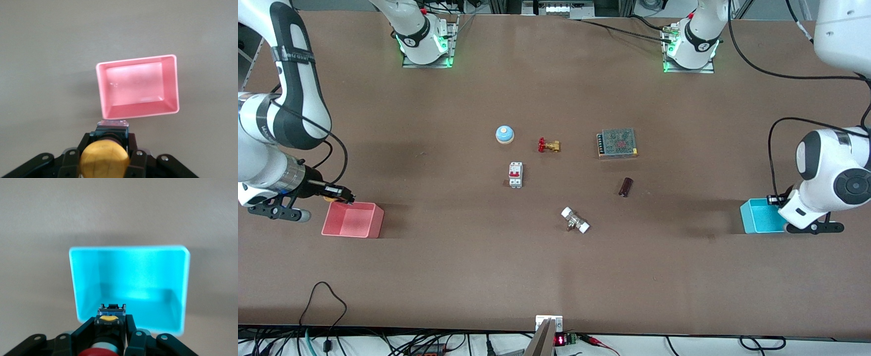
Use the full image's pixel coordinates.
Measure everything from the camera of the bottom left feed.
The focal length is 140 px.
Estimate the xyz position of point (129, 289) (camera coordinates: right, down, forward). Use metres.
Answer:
(0.016, 0.036, 0.251)

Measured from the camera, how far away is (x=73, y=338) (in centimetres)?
10.9

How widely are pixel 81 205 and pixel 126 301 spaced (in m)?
0.18

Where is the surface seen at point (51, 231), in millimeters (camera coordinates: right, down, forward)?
(-126, -69, 264)

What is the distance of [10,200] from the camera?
0.886 feet

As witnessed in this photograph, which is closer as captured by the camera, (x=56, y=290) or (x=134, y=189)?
(x=134, y=189)

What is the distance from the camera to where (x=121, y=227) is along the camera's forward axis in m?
0.23

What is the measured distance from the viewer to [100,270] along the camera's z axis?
0.839 feet

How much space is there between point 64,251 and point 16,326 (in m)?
0.25

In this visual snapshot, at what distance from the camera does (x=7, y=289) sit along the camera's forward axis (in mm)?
333

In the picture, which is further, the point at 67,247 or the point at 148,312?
the point at 67,247

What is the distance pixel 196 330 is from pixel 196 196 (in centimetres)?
21.0

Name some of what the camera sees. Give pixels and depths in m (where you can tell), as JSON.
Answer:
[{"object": "cyan box", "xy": [129, 281], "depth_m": 0.248}, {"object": "red button", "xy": [105, 351]}]

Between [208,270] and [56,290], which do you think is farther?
[56,290]

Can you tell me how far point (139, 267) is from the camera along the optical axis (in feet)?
0.78

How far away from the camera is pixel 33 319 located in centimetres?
33.7

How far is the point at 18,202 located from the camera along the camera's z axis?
0.27m

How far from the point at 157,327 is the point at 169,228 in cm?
14.1
